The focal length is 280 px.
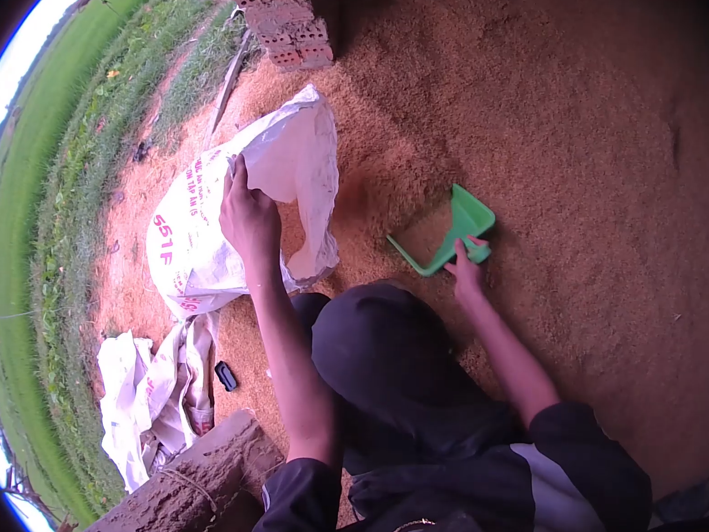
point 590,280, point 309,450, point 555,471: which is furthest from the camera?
point 590,280

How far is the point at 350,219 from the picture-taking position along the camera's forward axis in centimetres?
75.5

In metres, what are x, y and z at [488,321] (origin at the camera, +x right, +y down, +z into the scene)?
(0.238, 0.099, 0.450)

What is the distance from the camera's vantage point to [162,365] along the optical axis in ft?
3.248

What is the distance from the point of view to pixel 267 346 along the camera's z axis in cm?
33.6

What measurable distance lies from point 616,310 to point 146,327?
200.1 centimetres

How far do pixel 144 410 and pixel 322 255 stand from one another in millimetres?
1243

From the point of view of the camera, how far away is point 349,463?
0.432 m

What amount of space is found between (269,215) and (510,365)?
1.420ft

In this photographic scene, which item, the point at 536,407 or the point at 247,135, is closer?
the point at 536,407

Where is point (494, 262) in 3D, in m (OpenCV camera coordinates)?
(0.373, -0.012, 0.678)

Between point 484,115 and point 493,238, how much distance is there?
0.381m

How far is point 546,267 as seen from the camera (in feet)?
2.093

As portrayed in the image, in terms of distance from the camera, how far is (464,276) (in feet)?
1.693

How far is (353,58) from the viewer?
0.650 m

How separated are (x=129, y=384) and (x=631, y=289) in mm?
2226

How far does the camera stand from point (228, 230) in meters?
0.335

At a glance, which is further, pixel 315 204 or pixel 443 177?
pixel 443 177

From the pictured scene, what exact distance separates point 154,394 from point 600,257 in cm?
174.6

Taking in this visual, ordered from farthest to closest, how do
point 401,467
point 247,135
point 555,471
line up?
1. point 247,135
2. point 401,467
3. point 555,471

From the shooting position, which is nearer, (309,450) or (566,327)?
(309,450)

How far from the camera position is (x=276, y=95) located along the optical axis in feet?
2.362

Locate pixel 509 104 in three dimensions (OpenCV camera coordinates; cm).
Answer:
(47.1, -50.8, 66.1)
